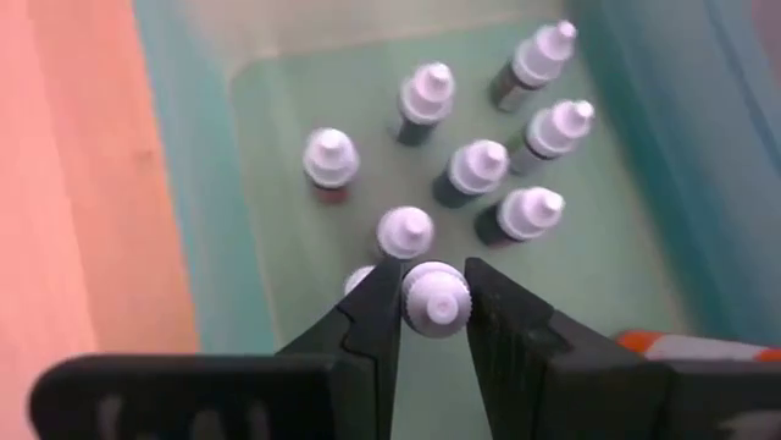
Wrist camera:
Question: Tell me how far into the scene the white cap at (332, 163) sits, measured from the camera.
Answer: Depth: 12.5 cm.

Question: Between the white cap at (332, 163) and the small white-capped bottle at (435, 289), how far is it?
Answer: Around 5.6 cm.

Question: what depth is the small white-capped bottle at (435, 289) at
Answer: About 8.8 cm.

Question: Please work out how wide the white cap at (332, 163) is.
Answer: Roughly 1.8 cm.

